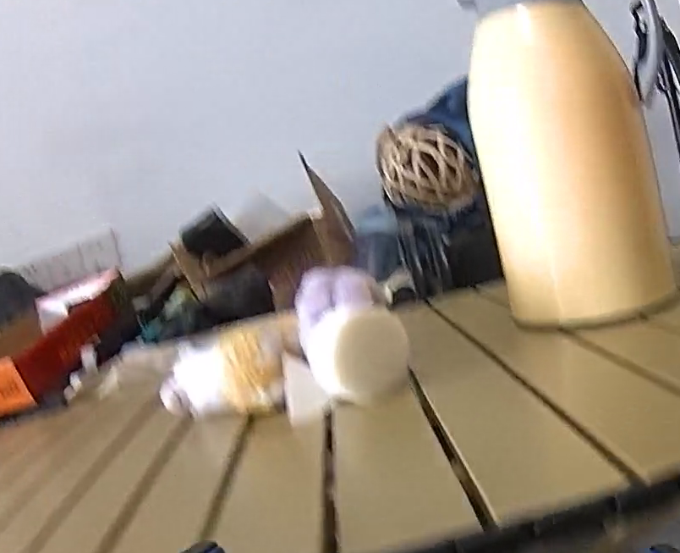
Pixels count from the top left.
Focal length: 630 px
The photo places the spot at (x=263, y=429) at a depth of 41.5 centimeters.
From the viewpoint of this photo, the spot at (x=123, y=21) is 129.7 centimeters away.
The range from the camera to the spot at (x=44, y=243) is 132.6 centimeters.
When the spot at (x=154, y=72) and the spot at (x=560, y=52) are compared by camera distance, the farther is the spot at (x=154, y=72).
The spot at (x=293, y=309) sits 90.4 centimeters from the camera.
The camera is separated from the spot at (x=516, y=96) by 44.8 centimeters.
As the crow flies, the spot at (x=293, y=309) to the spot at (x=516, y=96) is 52.9 centimeters.
